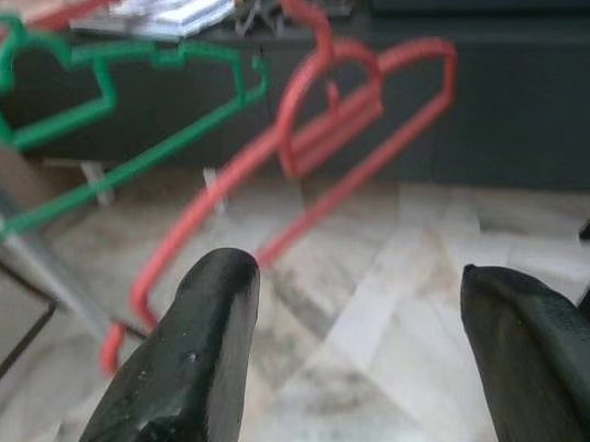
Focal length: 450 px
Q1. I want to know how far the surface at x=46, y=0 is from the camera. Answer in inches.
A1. The depth is 21 in.

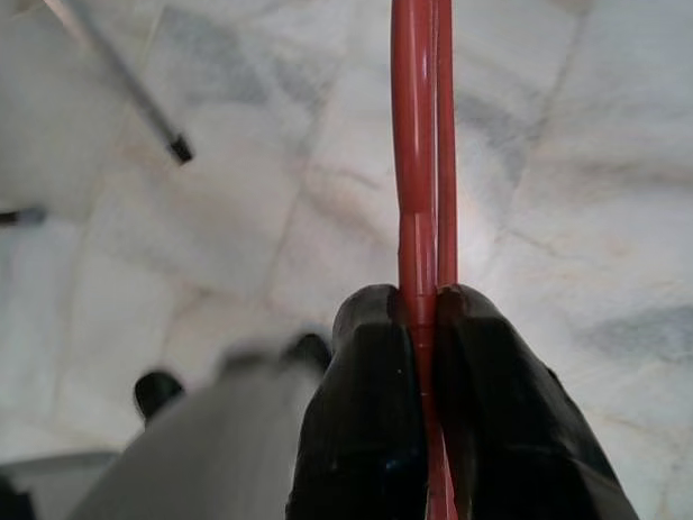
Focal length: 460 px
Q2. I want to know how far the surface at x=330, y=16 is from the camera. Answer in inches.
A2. The depth is 25 in.

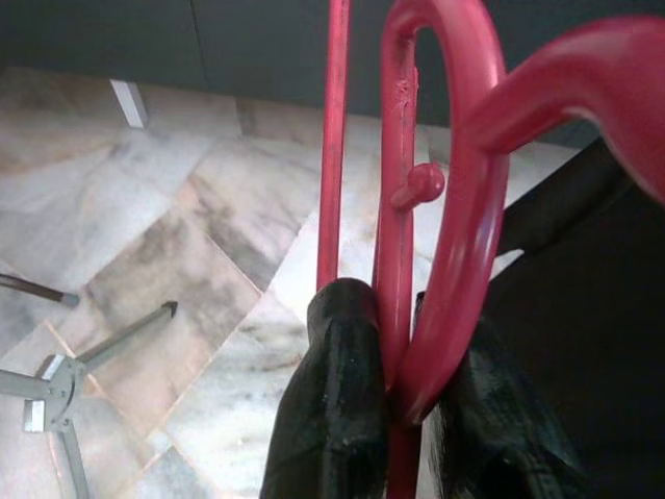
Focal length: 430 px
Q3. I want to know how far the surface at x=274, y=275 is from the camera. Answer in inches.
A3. The depth is 36 in.

